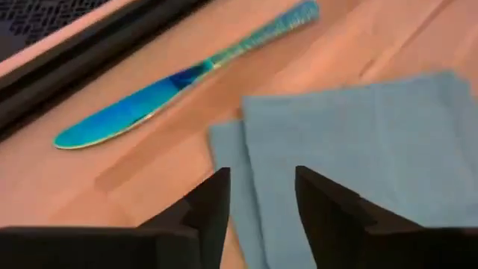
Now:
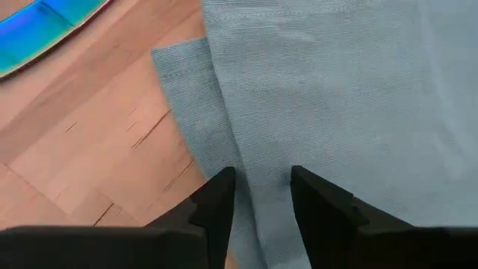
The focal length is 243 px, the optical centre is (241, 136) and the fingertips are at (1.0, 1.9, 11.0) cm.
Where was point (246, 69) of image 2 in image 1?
[266, 140]
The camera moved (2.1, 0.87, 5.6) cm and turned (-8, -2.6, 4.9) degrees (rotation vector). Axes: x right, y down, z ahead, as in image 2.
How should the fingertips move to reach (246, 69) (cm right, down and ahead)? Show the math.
Match in image 1: (266, 140)
Lens distortion: small
With the camera's turn undone = (266, 140) rotated by (8, 2.6, -4.9) degrees = (276, 103)
Shift in y = 103 - 69 = 34 px
Pixels from centre = 103 - 136 = -33 px
Depth = (focal length * move down - pixels from centre * move ahead) / shift = (243 * 0.87 - (-33) * 5.6) / 34 = (211.41 - (-184.8)) / 34 = 396.21 / 34 = 11.7 cm
Right of the camera = (x - centre x) * depth / focal length = (246 - 241) * 11.7 / 243 = 0.2 cm
Down from the camera = (y - centre y) * depth / focal length = (69 - 136) * 11.7 / 243 = -3.2 cm
Offset = (right, down, depth) - fingertips = (0.2, -3.2, 11.7) - (1.0, 1.9, 11.0) = (-0.8, -5.1, 0.7) cm
Between the fingers? no
